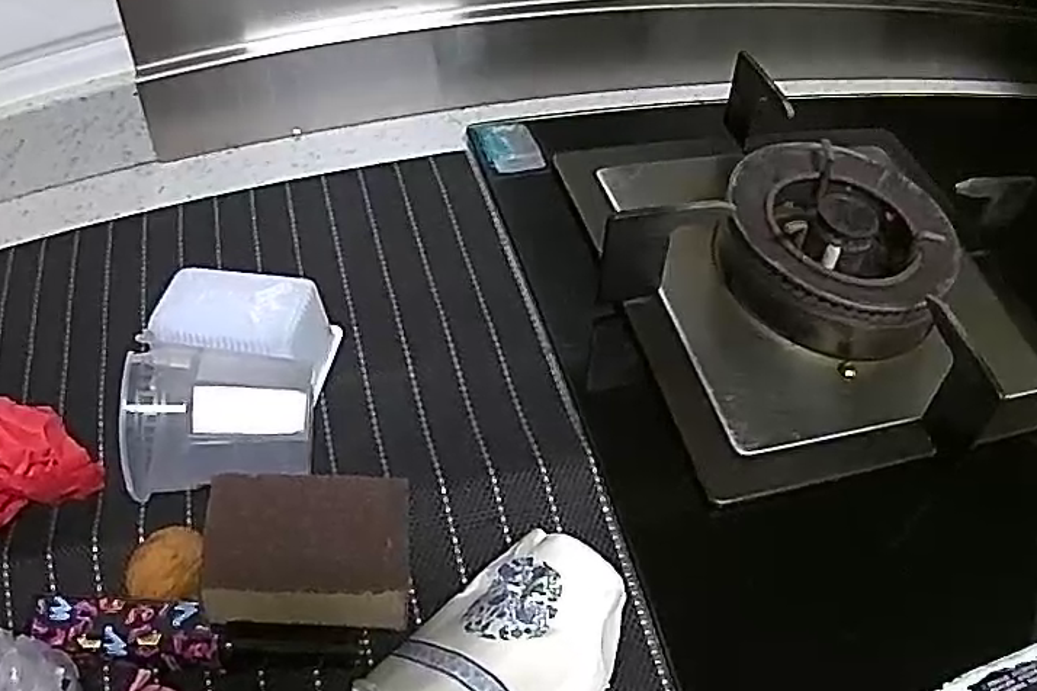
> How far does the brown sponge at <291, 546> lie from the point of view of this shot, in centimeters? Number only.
29.7
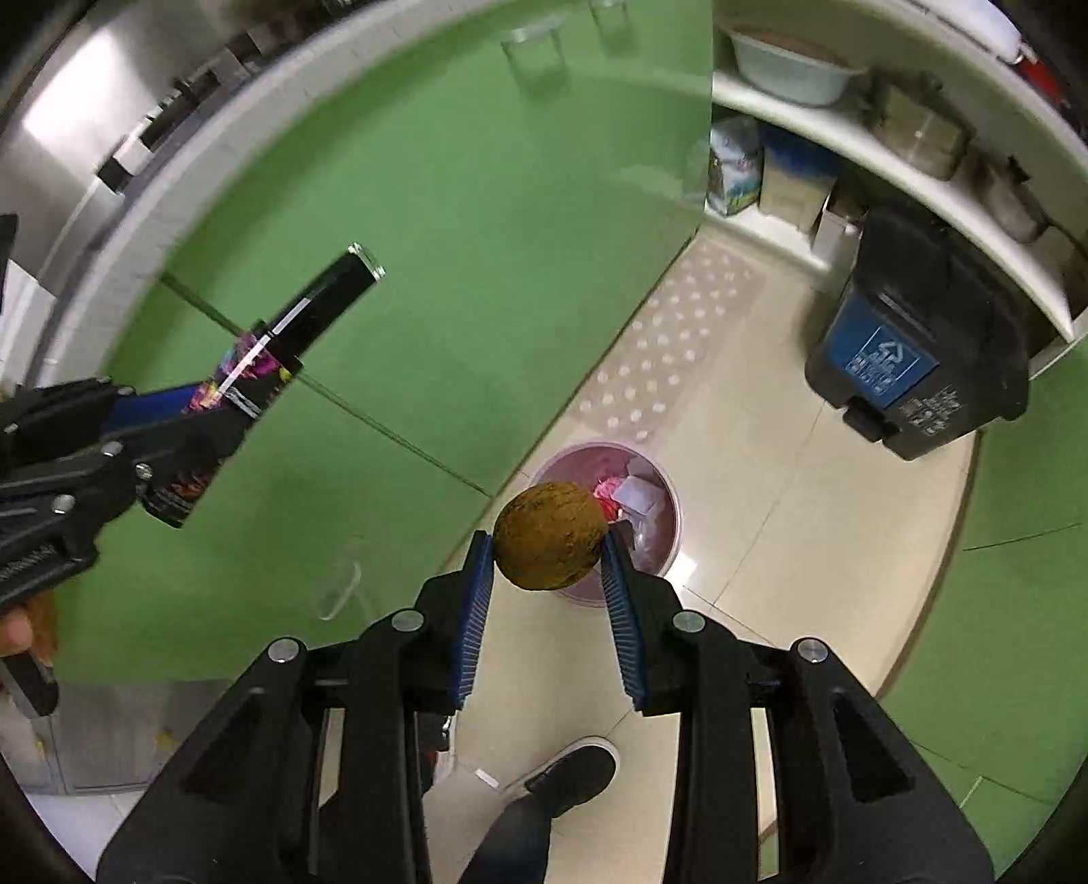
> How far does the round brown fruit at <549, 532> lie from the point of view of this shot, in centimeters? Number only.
11.3
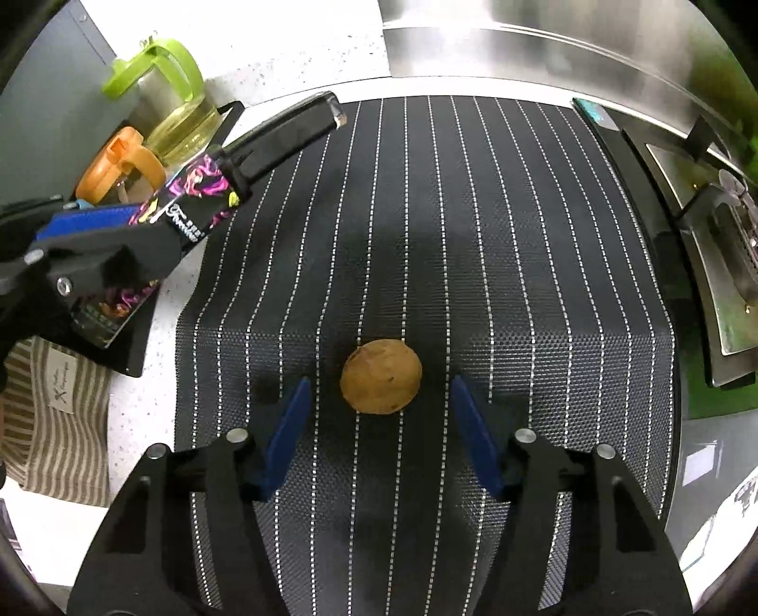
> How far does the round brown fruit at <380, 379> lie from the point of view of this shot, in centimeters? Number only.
11.4
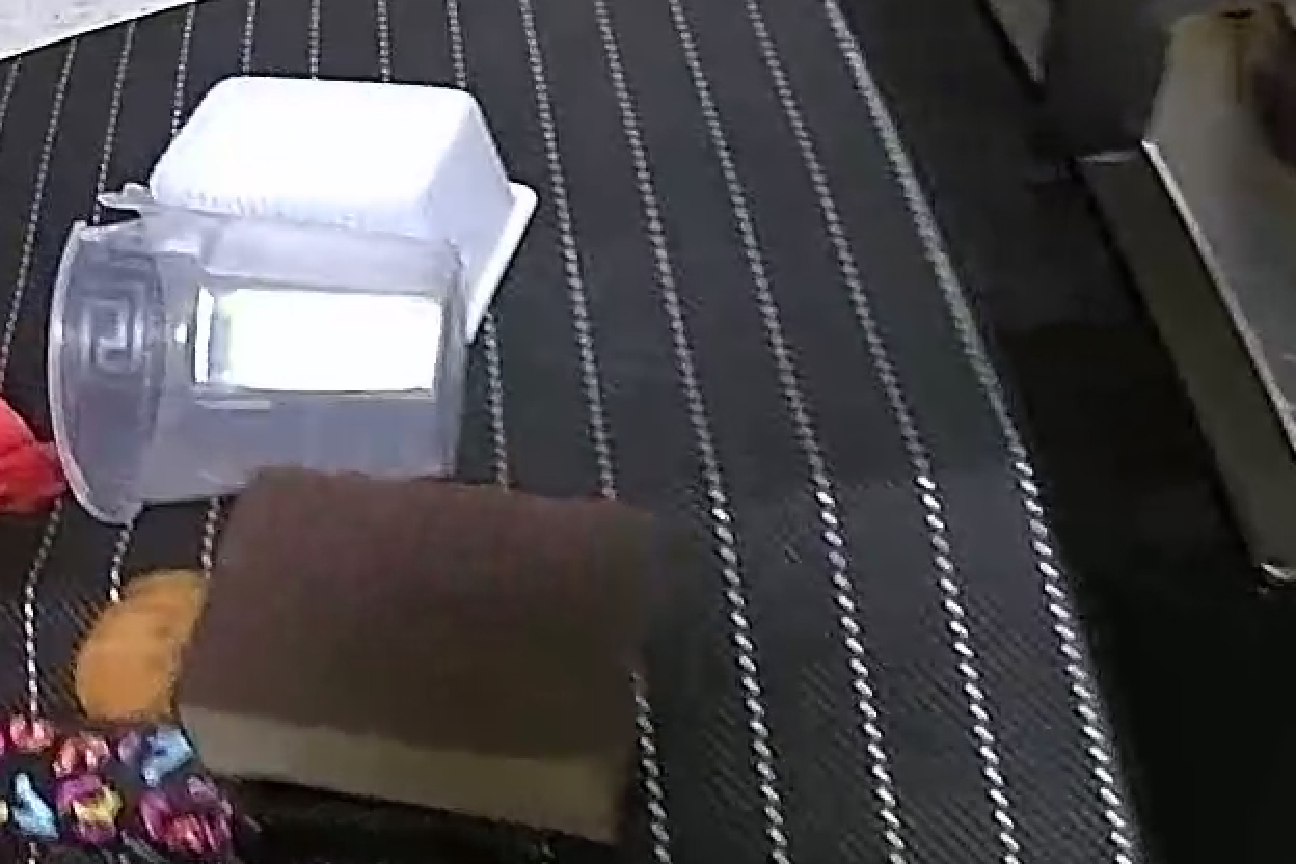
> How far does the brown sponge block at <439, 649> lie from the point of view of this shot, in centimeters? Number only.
19.5
